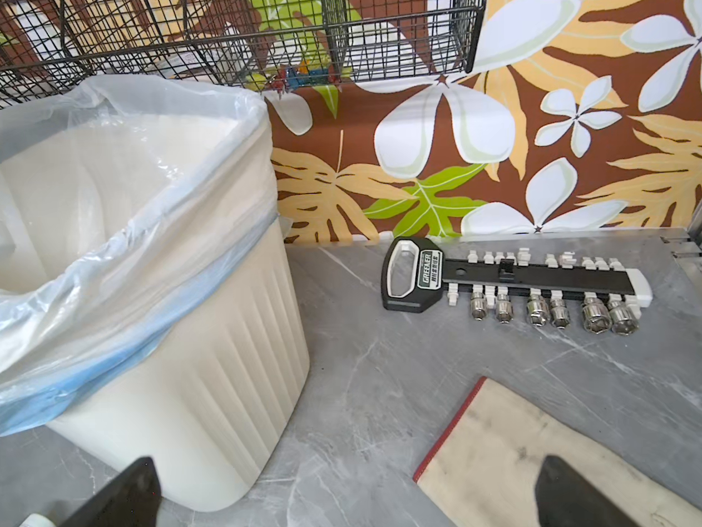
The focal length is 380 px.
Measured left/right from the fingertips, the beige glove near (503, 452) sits 15.2 cm to the right.
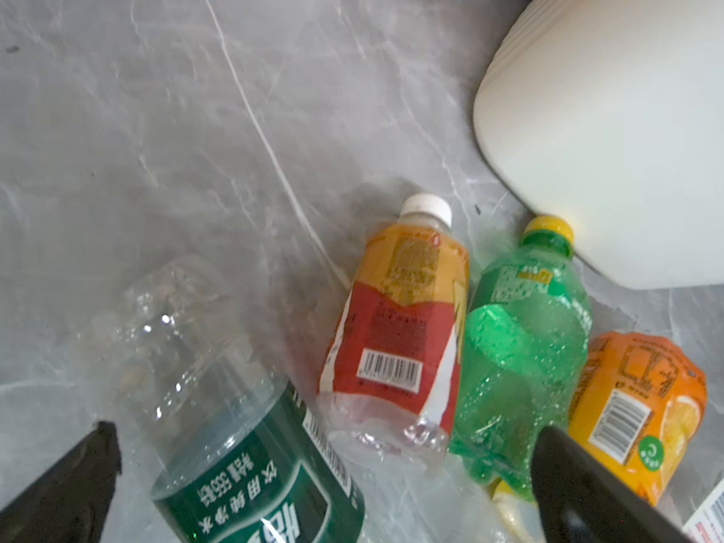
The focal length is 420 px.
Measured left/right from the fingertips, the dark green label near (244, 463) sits 2.5 cm to the left.
